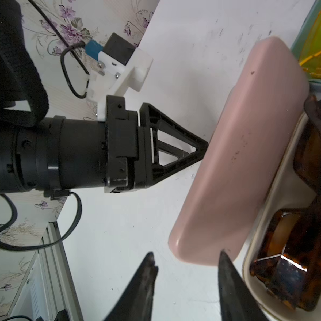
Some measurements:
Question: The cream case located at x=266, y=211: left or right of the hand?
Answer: Right

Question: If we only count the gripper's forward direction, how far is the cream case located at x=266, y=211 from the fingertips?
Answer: 62 millimetres

